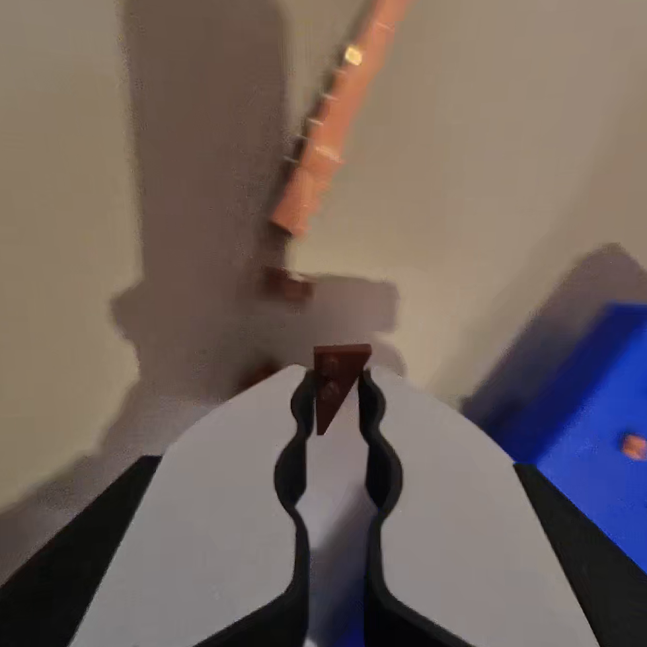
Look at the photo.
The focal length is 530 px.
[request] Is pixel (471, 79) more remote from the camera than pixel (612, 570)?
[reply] Yes
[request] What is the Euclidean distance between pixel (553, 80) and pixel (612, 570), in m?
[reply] Roughly 0.175 m.
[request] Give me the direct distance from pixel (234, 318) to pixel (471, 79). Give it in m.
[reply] approx 0.114 m
